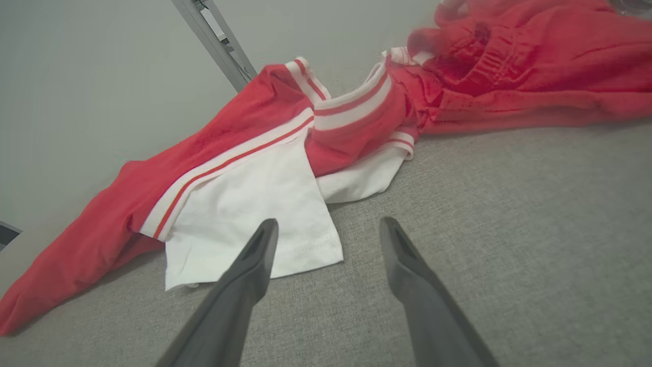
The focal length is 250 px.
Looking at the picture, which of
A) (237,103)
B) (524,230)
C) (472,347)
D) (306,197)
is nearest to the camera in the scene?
(472,347)

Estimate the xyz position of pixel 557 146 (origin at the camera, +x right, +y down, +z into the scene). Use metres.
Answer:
(0.125, -0.019, 0.130)

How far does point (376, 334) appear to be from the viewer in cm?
11.4

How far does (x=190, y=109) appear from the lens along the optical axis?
646 millimetres

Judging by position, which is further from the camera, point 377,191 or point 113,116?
point 113,116

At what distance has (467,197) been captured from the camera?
133 mm

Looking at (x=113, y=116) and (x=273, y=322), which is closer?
(x=273, y=322)

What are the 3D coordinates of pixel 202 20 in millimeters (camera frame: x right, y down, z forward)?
(-263, -352, 530)

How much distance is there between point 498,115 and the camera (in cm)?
15.2

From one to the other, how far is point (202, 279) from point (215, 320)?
0.113m

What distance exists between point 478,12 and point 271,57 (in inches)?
20.54

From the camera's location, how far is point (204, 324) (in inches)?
2.40

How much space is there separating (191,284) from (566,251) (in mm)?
203

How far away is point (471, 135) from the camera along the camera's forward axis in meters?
0.159

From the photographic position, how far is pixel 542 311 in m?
0.094

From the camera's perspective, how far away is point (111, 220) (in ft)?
0.609

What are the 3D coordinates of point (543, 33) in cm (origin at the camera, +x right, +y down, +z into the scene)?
(13.8, -9.4, 15.0)

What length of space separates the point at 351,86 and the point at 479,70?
131 millimetres

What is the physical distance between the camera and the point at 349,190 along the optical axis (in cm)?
15.6

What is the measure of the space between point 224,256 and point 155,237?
0.060 meters

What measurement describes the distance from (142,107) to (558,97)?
77.1cm

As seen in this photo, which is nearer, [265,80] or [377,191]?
[377,191]

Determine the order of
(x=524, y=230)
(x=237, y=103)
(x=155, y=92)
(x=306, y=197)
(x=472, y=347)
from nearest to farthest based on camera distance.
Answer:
(x=472, y=347) < (x=524, y=230) < (x=306, y=197) < (x=237, y=103) < (x=155, y=92)
